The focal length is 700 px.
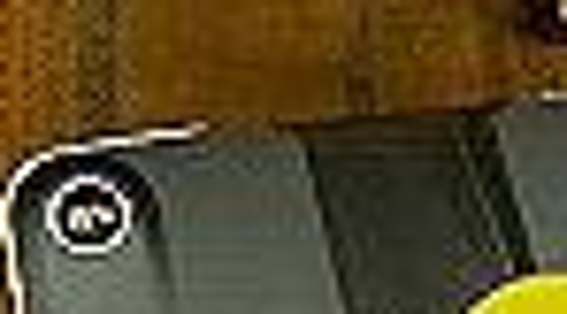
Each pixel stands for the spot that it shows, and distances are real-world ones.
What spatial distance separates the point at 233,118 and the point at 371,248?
13.29 inches

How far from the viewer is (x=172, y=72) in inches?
32.92

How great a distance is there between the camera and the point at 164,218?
0.510 metres

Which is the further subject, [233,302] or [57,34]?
[57,34]

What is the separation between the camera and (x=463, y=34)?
0.983 metres

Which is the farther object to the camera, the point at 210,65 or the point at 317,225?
the point at 210,65

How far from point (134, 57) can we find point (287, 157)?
0.342 m

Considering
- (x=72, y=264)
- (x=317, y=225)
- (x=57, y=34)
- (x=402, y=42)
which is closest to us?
(x=72, y=264)

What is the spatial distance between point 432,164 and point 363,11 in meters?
0.392

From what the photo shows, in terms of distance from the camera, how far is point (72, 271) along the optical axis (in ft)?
1.583

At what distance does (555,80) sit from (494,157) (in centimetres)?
46.3

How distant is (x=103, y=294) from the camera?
0.484 metres

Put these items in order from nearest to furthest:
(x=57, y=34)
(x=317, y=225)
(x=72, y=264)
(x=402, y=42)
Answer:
(x=72, y=264), (x=317, y=225), (x=57, y=34), (x=402, y=42)

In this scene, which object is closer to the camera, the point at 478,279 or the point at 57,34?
the point at 478,279

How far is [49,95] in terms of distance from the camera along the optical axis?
0.785 meters

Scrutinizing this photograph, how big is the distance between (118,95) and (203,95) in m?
0.095

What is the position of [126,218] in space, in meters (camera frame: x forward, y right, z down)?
(0.502, -0.110, 0.044)

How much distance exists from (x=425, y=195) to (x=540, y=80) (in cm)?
51.0

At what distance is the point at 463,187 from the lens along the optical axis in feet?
1.989

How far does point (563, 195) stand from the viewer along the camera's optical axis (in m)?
0.625

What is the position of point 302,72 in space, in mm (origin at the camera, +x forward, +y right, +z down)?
(890, 26, -104)

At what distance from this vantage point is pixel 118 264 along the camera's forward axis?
0.492m

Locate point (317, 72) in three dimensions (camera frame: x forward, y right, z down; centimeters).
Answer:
(89.8, 4.6, -10.6)
